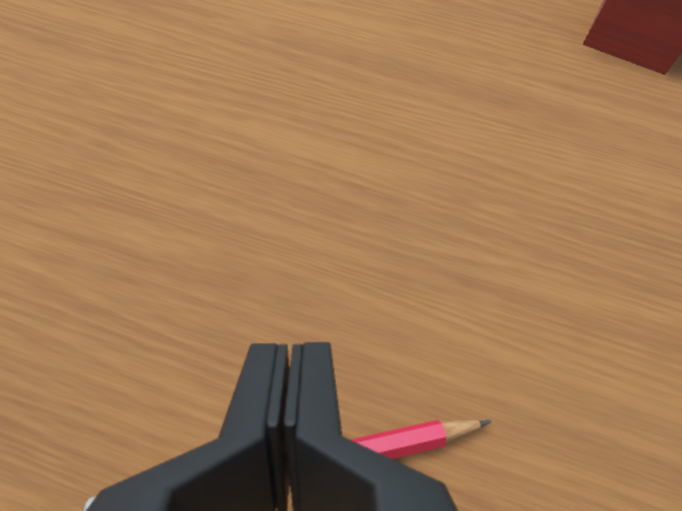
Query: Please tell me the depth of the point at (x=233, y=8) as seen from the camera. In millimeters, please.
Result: 292 millimeters
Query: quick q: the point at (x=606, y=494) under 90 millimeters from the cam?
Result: No
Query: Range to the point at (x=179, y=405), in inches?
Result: 6.9 inches
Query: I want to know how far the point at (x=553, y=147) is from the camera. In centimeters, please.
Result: 25.3 centimeters
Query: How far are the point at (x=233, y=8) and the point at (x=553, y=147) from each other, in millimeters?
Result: 188 millimeters
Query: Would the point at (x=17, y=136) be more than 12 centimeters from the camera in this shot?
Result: Yes
